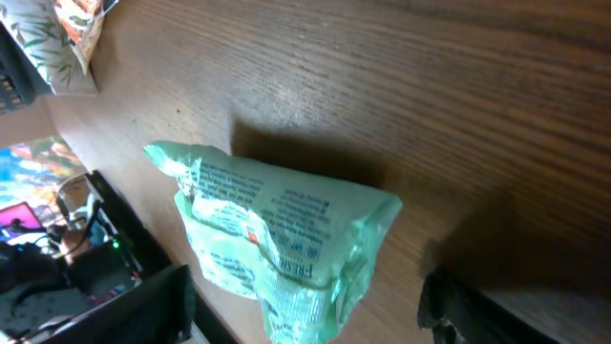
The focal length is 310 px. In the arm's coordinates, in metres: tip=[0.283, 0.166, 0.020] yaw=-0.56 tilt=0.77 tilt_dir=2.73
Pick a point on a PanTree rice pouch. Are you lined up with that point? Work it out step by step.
PanTree rice pouch: at (287, 225)
Spot straight below the gripper: (302, 284)
Offset right in the picture ~ -0.009 m
Offset up in the picture ~ 0.017 m
Picture right, in the arm's axes = (cos(yaw), sin(yaw)) = (cos(-0.56), sin(-0.56)) = (0.847, -0.531)
Picture up, in the arm's axes = (-sin(yaw), cos(yaw)) = (0.531, 0.847)
Move = offset right * picture right + offset up * picture up = -0.009 * (0.847, -0.531) + 0.017 * (0.531, 0.847) = (0.001, 0.019) m
Goal = tip + move = (0.283, 0.166) + (0.001, 0.019) = (0.284, 0.185) m
Distance to move = sqrt(0.001**2 + 0.019**2) = 0.019 m
Lined up (within 0.02 m)? 0.019 < 0.02, so yes
